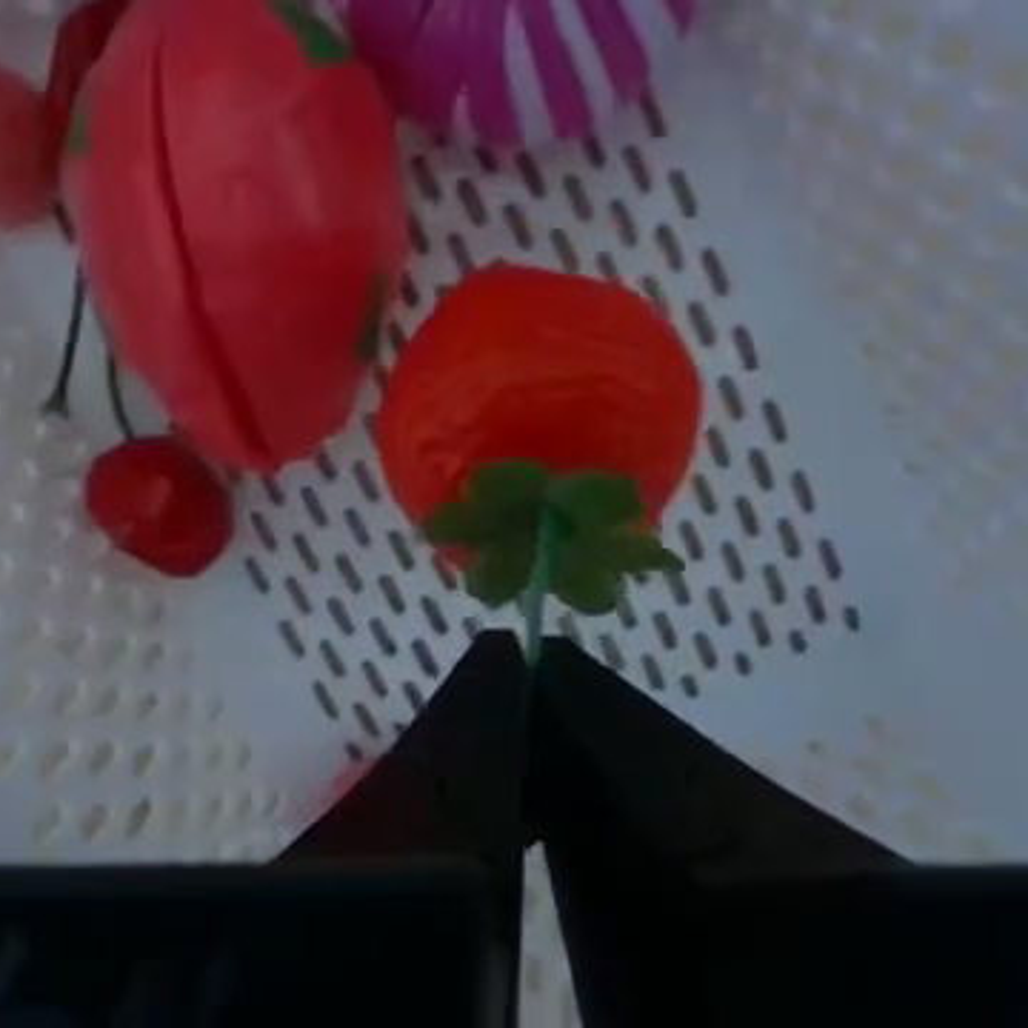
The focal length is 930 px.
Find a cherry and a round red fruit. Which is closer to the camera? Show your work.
Cherry: pixel (155, 498), depth ≈ 16.4 cm
Round red fruit: pixel (541, 404), depth ≈ 10.3 cm
Compare the depths: 10.3 < 16.4
Closer: round red fruit
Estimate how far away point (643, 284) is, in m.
0.17
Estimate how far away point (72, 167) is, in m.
0.13
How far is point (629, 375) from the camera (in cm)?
10.4
